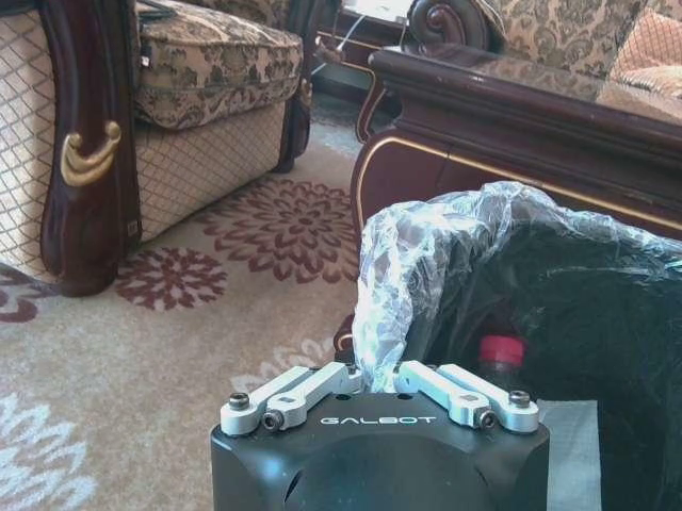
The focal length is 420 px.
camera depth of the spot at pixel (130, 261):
0.878 meters
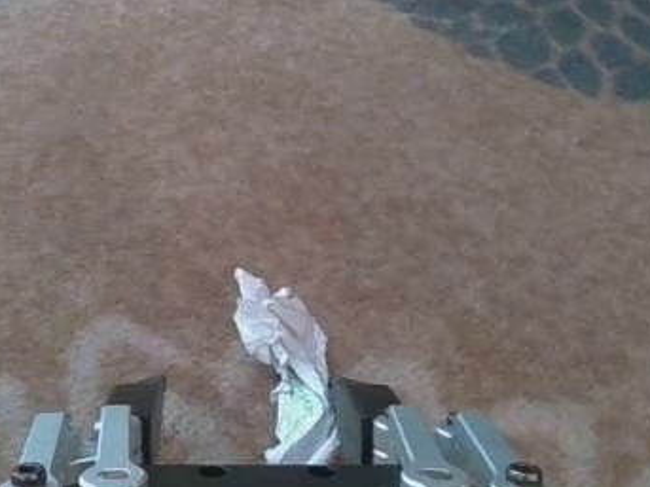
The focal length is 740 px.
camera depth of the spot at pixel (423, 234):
0.322 meters
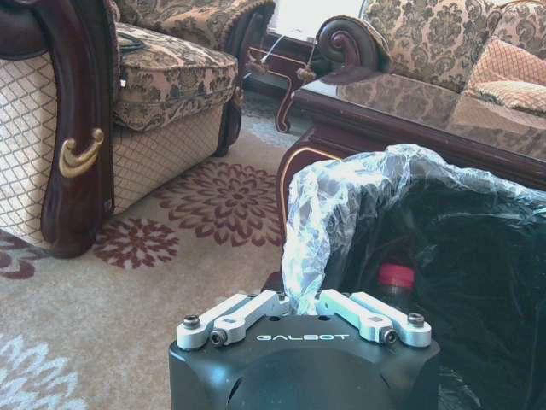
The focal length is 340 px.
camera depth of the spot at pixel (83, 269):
0.780 meters
